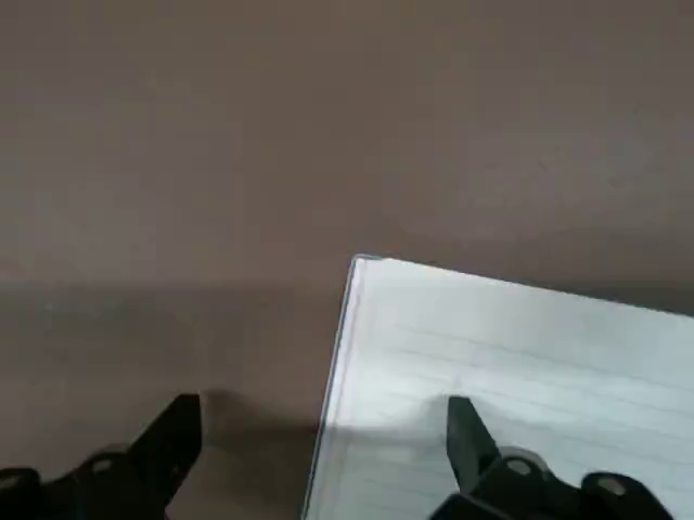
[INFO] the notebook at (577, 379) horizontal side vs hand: Right
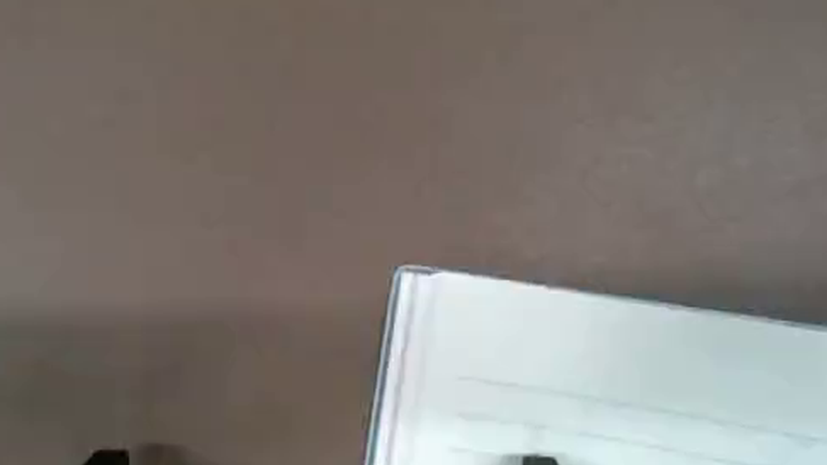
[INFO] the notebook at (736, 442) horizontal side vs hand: Right
